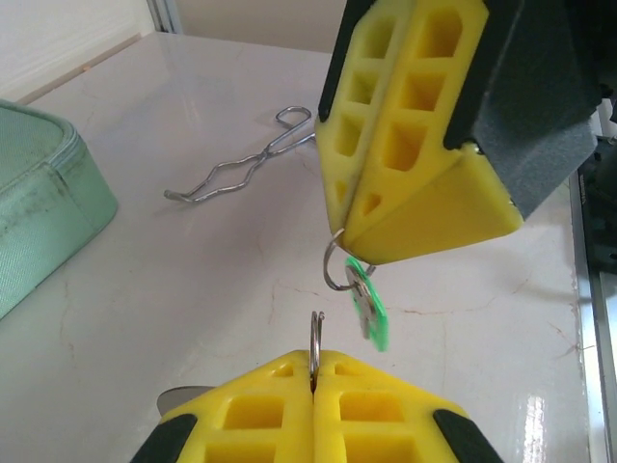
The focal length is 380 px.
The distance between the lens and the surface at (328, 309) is 296 mm.
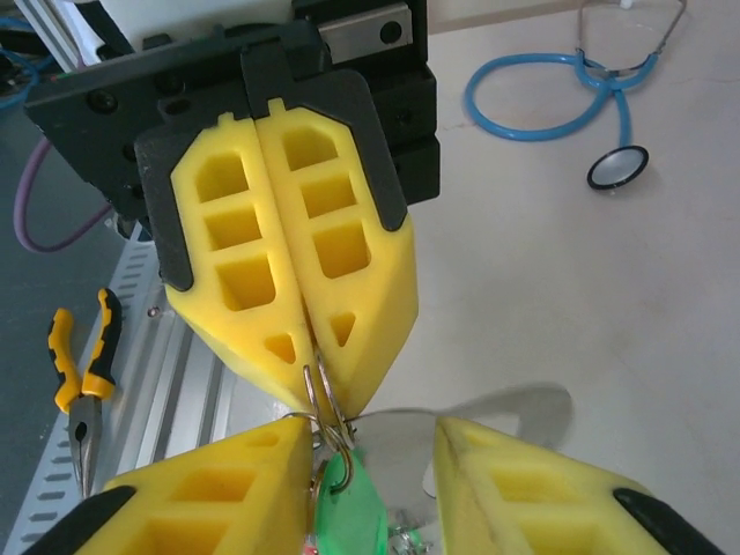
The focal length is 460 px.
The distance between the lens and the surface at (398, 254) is 90 mm.
